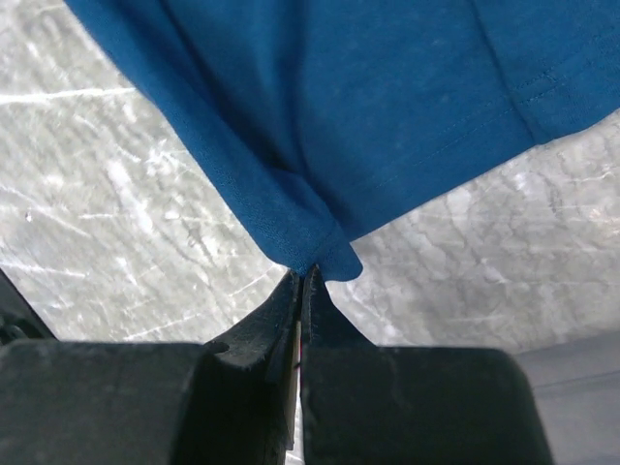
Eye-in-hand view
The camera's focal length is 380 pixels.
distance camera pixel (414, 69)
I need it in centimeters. 15.4cm
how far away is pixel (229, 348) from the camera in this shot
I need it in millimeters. 74mm
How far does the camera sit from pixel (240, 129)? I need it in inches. 7.1in
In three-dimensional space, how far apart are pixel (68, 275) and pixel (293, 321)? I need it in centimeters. 26.5cm
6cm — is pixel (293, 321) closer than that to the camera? no
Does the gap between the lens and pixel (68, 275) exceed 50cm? no
